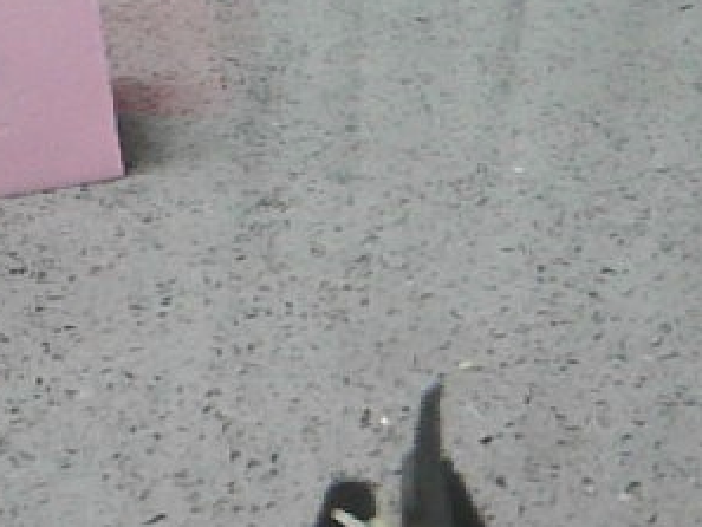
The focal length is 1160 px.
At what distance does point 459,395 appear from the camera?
23.1 centimetres

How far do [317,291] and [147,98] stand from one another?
0.119 metres

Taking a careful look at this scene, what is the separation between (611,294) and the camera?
10.25 inches

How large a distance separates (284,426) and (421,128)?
5.19 inches

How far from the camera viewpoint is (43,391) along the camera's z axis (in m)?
0.235

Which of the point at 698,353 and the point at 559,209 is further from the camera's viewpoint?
the point at 559,209

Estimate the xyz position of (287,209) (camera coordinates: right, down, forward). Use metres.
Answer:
(-0.016, -0.014, 0.294)

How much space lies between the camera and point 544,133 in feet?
1.075

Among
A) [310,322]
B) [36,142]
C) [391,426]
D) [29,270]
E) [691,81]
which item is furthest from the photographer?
[691,81]

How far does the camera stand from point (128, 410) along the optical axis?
23.0cm

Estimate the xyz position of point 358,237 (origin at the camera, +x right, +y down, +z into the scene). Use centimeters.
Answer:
(0.2, -0.6, 28.3)

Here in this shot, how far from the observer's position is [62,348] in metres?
0.247

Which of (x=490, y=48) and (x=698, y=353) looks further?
(x=490, y=48)

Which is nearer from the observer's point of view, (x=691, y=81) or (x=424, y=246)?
(x=424, y=246)

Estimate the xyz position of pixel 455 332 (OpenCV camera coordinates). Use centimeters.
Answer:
(2.2, 1.5, 24.9)

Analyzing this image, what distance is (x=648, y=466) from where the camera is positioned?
213 millimetres

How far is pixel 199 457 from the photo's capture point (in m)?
0.218

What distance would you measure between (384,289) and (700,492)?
86mm

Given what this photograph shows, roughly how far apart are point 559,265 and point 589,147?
0.062 metres

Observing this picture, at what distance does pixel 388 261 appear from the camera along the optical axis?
0.273 m

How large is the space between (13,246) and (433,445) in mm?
186

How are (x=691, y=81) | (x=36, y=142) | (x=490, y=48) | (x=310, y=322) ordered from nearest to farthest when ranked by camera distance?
(x=310, y=322), (x=36, y=142), (x=691, y=81), (x=490, y=48)
